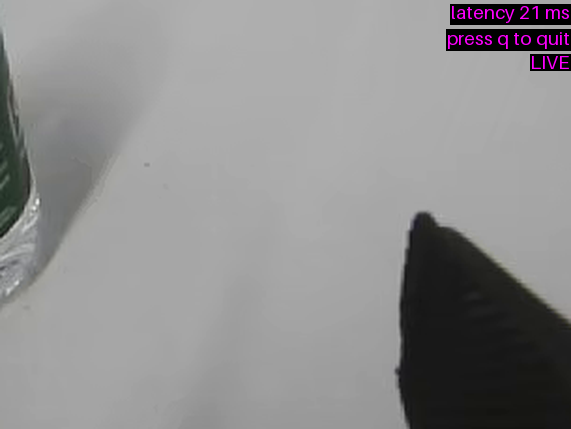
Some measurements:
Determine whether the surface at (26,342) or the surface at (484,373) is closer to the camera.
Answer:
It looks like the surface at (484,373) is nearer.
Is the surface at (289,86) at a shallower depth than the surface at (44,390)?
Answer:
no
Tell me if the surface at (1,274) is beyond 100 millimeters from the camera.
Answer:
yes
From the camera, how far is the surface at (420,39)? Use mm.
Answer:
About 363 millimeters.
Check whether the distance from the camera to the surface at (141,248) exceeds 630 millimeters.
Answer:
no
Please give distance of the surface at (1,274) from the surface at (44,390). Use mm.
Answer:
It's about 33 millimeters.
